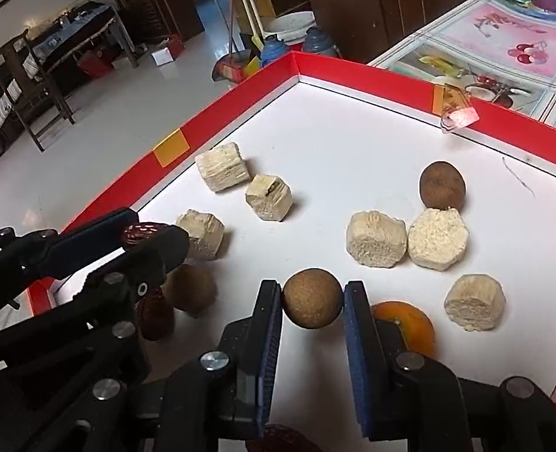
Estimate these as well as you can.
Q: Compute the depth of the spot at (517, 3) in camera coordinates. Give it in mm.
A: 318
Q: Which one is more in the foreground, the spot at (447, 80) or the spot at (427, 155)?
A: spot at (427, 155)
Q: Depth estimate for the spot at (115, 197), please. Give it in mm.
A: 222
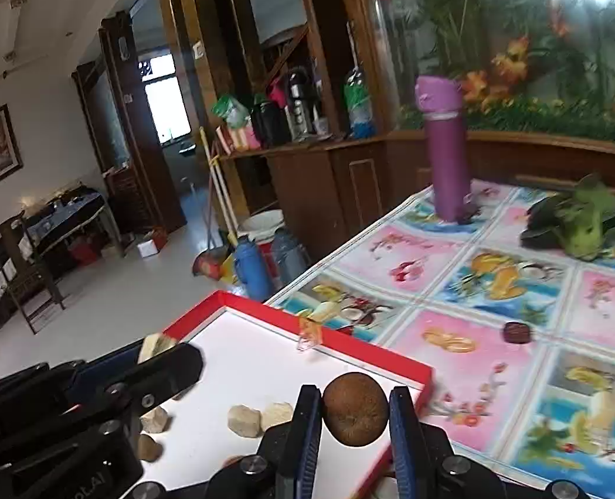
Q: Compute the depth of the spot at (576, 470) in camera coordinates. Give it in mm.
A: 150
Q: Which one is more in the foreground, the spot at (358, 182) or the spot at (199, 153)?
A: spot at (358, 182)
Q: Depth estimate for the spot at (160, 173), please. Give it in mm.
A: 3450
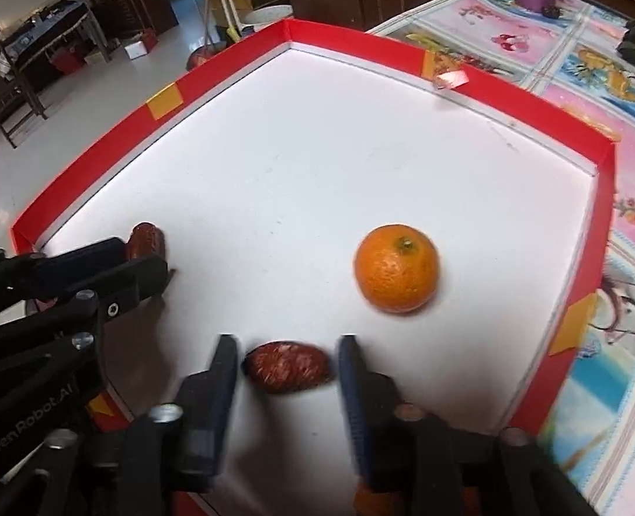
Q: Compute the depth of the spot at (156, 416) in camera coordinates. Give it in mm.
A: 71
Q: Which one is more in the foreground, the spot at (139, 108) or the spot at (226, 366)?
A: spot at (226, 366)
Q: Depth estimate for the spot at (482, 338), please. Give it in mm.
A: 127
